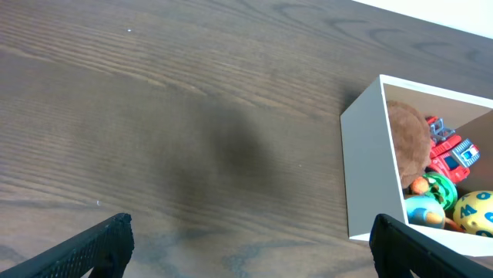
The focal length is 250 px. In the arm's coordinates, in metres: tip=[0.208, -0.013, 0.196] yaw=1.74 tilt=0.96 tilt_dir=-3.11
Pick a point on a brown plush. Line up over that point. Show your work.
Brown plush: pixel (410, 127)
Spot straight below the gripper: (208, 258)
Error right in the picture ≈ 0.225 m
Error up in the picture ≈ 0.142 m
Picture right, in the arm's axes = (cos(yaw), sin(yaw)) = (cos(1.74), sin(1.74)) = (-0.168, 0.986)
Picture up, in the arm's axes = (-sin(yaw), cos(yaw)) = (-0.986, -0.168)
Move = error right × picture right + error up × picture up = 0.225 × (-0.168, 0.986) + 0.142 × (-0.986, -0.168) = (-0.178, 0.198) m
Target = tip + move = (0.208, -0.013) + (-0.178, 0.198) = (0.030, 0.185) m
Distance to move = √((-0.178)² + 0.198²) = 0.266 m
Lined up already (within 0.02 m)? 0.266 ≥ 0.02, so no
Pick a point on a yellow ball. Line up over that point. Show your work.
Yellow ball: pixel (473, 212)
Spot straight below the gripper: (208, 258)
Error right in the picture ≈ 0.291 m
Error up in the picture ≈ 0.048 m
Picture right, in the arm's axes = (cos(yaw), sin(yaw)) = (cos(1.74), sin(1.74)) = (-0.168, 0.986)
Picture up, in the arm's axes = (-sin(yaw), cos(yaw)) = (-0.986, -0.168)
Move = error right × picture right + error up × picture up = 0.291 × (-0.168, 0.986) + 0.048 × (-0.986, -0.168) = (-0.096, 0.279) m
Target = tip + move = (0.208, -0.013) + (-0.096, 0.279) = (0.112, 0.266) m
Distance to move = √((-0.096)² + 0.279²) = 0.295 m
Lined up already (within 0.02 m)? 0.295 ≥ 0.02, so no
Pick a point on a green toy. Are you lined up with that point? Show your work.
Green toy: pixel (442, 190)
Spot straight below the gripper: (208, 258)
Error right in the picture ≈ 0.281 m
Error up in the picture ≈ 0.079 m
Picture right, in the arm's axes = (cos(yaw), sin(yaw)) = (cos(1.74), sin(1.74)) = (-0.168, 0.986)
Picture up, in the arm's axes = (-sin(yaw), cos(yaw)) = (-0.986, -0.168)
Move = error right × picture right + error up × picture up = 0.281 × (-0.168, 0.986) + 0.079 × (-0.986, -0.168) = (-0.125, 0.264) m
Target = tip + move = (0.208, -0.013) + (-0.125, 0.264) = (0.083, 0.251) m
Distance to move = √((-0.125)² + 0.264²) = 0.292 m
Lined up (within 0.02 m)? 0.292 ≥ 0.02, so no
